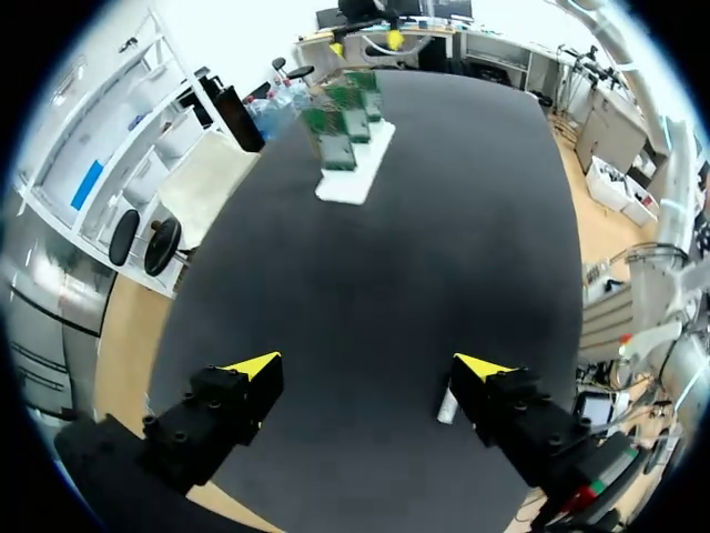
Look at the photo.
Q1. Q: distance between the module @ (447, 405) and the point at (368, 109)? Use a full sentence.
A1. Going straight from the module @ (447, 405) to the point at (368, 109) covers 478 mm.

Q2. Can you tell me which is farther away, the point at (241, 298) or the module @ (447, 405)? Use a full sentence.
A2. Between the module @ (447, 405) and the point at (241, 298), the one that lies farther from the camera is the point at (241, 298).

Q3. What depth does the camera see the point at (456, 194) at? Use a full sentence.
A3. From the lens, the point at (456, 194) is about 331 mm away.

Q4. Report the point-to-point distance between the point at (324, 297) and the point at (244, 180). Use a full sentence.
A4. The distance from the point at (324, 297) to the point at (244, 180) is 345 mm.

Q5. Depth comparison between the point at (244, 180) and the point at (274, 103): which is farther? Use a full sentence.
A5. Of the point at (244, 180) and the point at (274, 103), the camera is farther from the point at (274, 103).

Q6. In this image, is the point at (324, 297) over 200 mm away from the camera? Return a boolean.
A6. true

